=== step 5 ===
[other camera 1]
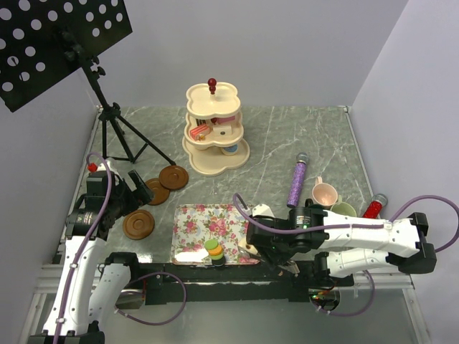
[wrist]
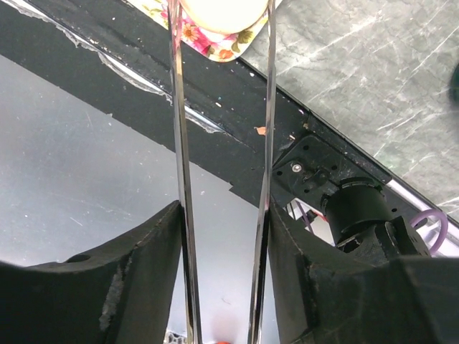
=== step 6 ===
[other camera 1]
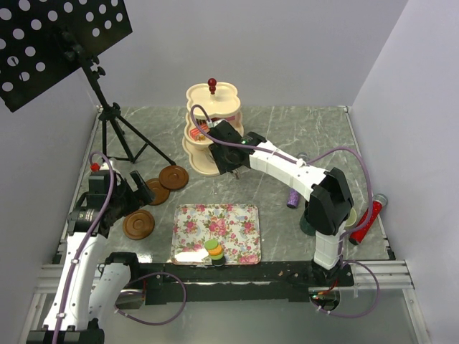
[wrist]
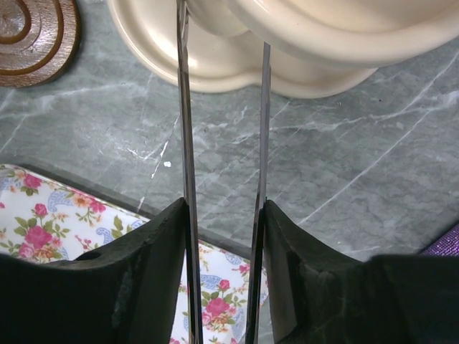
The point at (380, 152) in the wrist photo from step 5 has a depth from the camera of 29 cm.
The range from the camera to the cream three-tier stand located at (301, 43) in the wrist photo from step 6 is 11 cm.
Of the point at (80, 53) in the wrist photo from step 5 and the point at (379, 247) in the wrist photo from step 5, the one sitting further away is the point at (80, 53) in the wrist photo from step 5.
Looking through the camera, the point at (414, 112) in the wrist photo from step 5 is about 26 cm away.
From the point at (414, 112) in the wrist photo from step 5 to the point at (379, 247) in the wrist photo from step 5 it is 14 cm.
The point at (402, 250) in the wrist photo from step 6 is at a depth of 32 cm.
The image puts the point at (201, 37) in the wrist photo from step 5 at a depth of 23 cm.
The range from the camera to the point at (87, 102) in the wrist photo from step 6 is 25 cm.
